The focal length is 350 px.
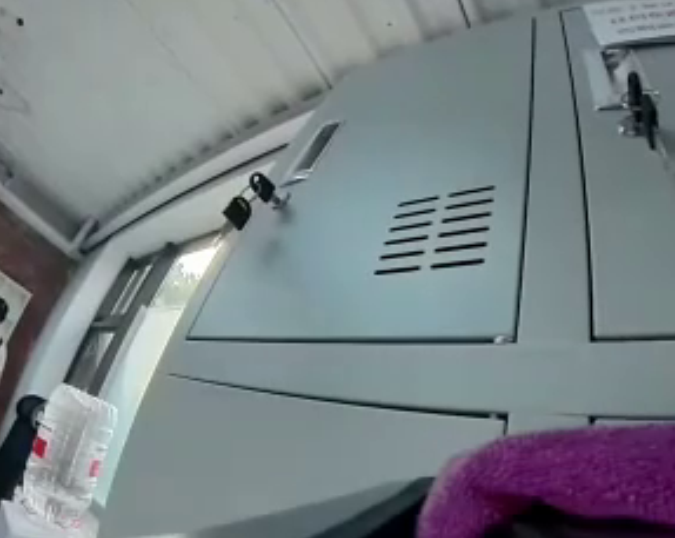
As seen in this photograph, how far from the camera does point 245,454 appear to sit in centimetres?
17.8

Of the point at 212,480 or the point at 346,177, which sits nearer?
the point at 212,480

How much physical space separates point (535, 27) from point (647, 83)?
207 millimetres

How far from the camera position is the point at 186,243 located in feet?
9.787

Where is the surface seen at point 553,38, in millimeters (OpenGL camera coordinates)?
(193, 235, -273)

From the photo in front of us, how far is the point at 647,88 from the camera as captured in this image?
164 mm

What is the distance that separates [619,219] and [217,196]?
2.400m

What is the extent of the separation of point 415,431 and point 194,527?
0.463 ft

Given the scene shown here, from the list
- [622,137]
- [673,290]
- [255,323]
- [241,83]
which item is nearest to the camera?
[673,290]

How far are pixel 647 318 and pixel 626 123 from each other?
0.448ft

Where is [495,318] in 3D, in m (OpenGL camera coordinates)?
(0.065, -0.021, -0.138)

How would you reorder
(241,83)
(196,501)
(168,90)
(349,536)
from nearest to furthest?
1. (349,536)
2. (196,501)
3. (241,83)
4. (168,90)

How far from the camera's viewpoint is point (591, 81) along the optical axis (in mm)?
200

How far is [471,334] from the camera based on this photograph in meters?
0.140

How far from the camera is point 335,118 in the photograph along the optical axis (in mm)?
413

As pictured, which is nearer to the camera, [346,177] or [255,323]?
[255,323]

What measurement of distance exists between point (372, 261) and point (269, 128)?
6.077ft

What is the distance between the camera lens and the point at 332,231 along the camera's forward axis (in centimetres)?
25.6

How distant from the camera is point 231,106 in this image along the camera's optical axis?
202.2 cm

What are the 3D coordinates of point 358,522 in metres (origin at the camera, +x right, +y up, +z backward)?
(0.002, -0.061, -0.076)

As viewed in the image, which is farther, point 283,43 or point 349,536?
point 283,43

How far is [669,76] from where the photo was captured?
0.160 m

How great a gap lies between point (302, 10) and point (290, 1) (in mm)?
66
